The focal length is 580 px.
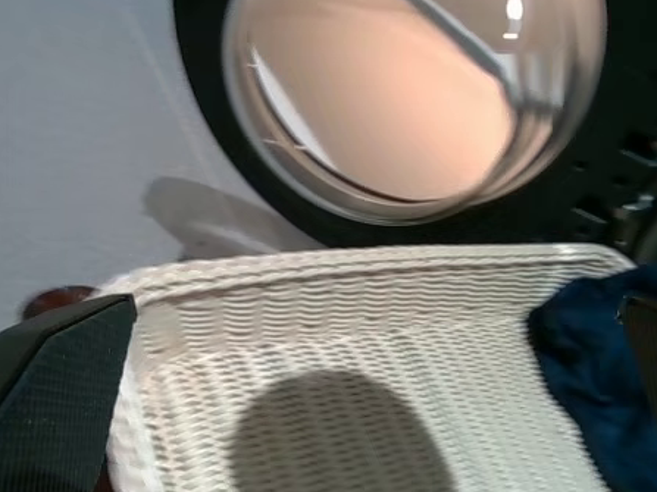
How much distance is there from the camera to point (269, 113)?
47.3 cm

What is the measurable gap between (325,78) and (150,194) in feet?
1.67

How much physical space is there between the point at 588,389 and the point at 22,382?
1.386ft

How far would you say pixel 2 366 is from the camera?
0.246 ft

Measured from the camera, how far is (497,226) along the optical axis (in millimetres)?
516

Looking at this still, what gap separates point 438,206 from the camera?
446 mm

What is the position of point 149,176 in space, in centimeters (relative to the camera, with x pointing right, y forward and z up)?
(-28.2, 90.5, 10.9)

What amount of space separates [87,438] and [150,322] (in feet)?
0.70

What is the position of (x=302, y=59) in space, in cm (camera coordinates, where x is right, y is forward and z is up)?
(-2.1, 45.5, 14.6)

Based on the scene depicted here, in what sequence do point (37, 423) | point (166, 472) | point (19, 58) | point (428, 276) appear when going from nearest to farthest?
point (37, 423) < point (166, 472) < point (428, 276) < point (19, 58)

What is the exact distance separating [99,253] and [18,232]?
0.358ft

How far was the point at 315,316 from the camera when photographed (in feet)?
1.18

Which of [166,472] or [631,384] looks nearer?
[166,472]

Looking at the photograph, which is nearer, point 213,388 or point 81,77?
point 213,388

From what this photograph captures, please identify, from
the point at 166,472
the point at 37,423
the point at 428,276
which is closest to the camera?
the point at 37,423

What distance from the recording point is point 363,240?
0.55 metres

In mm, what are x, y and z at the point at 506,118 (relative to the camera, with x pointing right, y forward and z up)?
(129, 423, 93)

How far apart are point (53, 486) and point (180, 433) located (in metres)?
0.23

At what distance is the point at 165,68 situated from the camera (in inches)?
43.15

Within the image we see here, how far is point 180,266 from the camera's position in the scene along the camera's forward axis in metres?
0.30

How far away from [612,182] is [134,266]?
0.59m

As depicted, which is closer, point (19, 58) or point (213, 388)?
point (213, 388)

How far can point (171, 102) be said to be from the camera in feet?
3.40
